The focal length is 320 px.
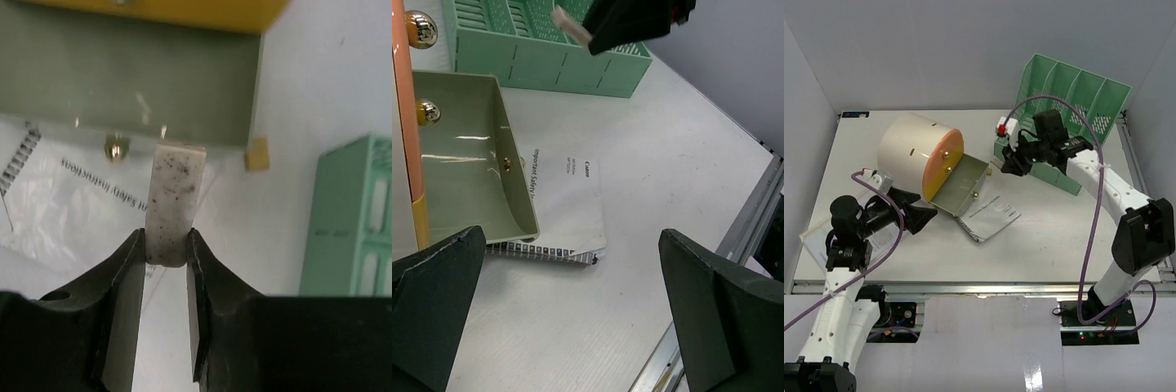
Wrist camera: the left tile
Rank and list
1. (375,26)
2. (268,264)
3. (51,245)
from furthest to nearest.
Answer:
(375,26) → (268,264) → (51,245)

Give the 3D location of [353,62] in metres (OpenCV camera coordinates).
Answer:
(0.171, -0.146, 0.356)

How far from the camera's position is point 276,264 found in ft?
1.095

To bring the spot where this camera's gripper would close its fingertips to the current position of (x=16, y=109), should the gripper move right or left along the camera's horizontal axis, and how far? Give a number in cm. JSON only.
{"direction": "left", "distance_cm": 12.4}

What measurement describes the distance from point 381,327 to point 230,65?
0.248m

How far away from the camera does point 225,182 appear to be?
336 mm

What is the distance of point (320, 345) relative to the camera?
31mm

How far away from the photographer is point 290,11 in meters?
0.355

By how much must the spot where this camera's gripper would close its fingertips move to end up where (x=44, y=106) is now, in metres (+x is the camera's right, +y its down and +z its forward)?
(-0.103, -0.087, 0.091)

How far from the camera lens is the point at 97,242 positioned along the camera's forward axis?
0.316 meters

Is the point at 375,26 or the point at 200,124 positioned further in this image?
the point at 375,26

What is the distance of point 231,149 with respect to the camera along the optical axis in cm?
25.2

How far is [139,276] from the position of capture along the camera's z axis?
0.126 meters

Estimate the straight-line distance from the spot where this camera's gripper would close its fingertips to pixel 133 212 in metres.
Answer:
0.181

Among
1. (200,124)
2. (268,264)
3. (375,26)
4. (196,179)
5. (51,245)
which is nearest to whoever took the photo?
(196,179)

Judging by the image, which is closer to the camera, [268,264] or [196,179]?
[196,179]

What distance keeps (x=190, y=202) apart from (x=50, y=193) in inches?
8.63

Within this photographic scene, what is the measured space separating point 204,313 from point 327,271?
251 millimetres

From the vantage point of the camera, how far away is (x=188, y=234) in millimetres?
141

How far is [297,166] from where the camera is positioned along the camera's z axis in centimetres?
34.3

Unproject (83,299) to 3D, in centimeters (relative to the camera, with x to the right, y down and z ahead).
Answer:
(-2.5, 2.3, 6.9)

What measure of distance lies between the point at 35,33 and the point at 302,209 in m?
0.291

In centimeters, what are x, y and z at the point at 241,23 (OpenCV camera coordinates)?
(3.3, -12.8, 23.9)

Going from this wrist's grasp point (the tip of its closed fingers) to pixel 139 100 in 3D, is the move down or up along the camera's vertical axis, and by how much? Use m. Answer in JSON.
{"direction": "up", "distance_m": 0.092}

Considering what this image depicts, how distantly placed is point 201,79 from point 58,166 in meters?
0.165

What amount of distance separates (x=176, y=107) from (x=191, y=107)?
0.012 metres

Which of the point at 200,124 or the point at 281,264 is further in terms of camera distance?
the point at 281,264
